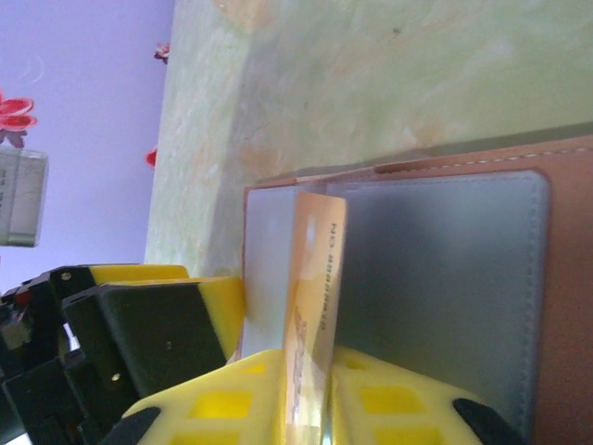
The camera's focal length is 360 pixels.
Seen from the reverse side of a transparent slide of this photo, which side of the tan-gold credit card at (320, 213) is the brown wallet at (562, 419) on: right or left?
Left

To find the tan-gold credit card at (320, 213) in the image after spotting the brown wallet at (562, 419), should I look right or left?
Left

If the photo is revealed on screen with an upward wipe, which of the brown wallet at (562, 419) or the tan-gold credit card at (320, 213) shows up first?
The brown wallet

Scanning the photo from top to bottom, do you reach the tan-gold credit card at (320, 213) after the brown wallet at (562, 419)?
No

